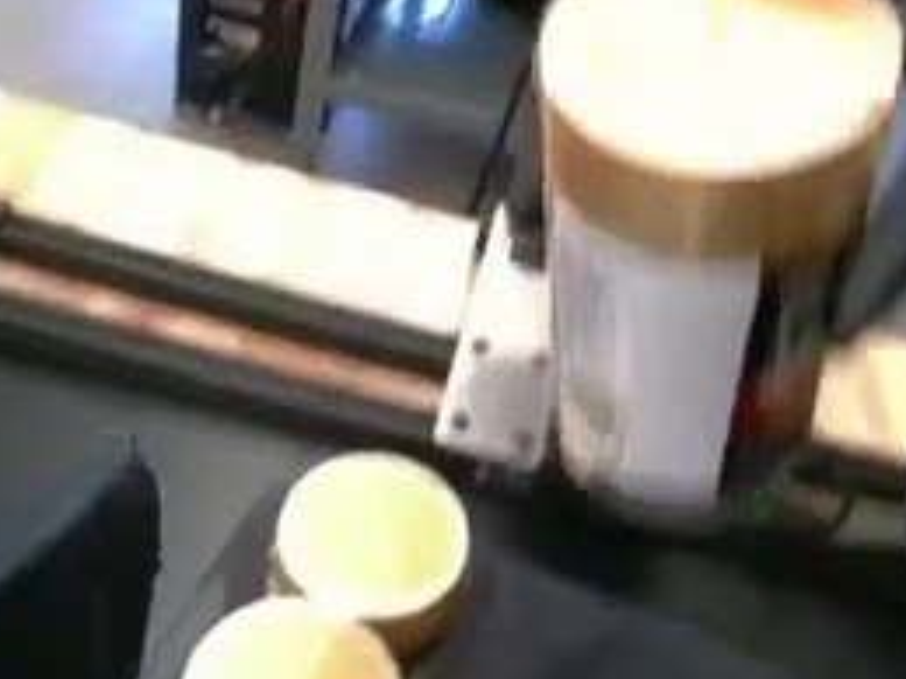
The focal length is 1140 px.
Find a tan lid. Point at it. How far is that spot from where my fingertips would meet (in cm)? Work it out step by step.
Where the fingertips would meet: at (535, 488), depth ~ 11.0 cm
Tan lid: at (718, 47), depth ~ 19.0 cm
Forward = object depth - fingertip depth = 19.0 - 11.0 = 8.0 cm
Right of the fingertips ~ 3.8 cm
Down from the fingertips ~ -6.0 cm
Total distance = sqrt(forward**2 + right**2 + down**2) = sqrt(8.0**2 + 3.8**2 + (-6.0)**2) = 10.7 cm
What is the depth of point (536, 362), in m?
0.56
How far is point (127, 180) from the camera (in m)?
0.63
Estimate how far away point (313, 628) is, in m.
0.31
